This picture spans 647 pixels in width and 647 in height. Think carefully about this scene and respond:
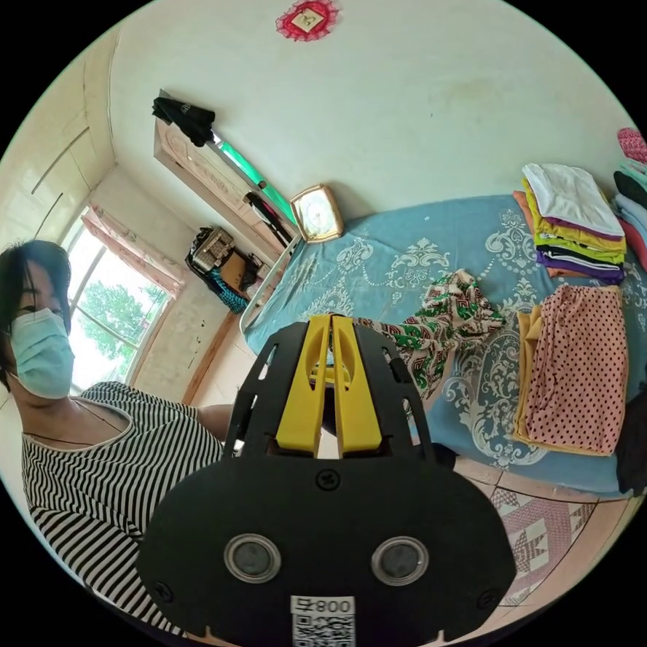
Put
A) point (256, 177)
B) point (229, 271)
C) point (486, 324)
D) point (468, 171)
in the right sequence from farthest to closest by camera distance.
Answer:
point (229, 271)
point (256, 177)
point (468, 171)
point (486, 324)

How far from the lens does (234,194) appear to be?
1442 millimetres

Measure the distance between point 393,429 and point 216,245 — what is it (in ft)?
8.42

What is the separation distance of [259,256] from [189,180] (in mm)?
1241

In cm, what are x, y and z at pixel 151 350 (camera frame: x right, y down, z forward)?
(-257.7, 39.9, 241.1)

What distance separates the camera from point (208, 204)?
1751 mm

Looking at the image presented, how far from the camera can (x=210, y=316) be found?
293.8cm

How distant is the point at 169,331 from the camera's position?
8.412 feet

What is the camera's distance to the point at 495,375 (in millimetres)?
370

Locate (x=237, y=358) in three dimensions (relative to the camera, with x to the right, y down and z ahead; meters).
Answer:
(-1.123, 0.456, 2.495)

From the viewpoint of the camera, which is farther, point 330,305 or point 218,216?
point 218,216

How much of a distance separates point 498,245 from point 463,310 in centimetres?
31.1

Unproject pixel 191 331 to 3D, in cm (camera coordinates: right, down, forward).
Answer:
(-203.7, 12.9, 278.4)

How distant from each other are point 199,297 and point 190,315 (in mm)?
299

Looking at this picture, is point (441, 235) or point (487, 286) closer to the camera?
point (487, 286)

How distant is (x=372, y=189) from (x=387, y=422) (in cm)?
117.1

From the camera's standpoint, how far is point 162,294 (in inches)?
97.10

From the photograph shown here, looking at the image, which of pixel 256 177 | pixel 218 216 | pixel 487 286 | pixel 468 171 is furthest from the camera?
pixel 218 216

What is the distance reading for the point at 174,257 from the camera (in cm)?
239.7

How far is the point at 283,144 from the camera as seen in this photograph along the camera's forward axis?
2.875ft

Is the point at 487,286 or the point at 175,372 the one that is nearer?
the point at 487,286

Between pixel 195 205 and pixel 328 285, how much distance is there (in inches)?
83.37

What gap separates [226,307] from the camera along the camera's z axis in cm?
306.6
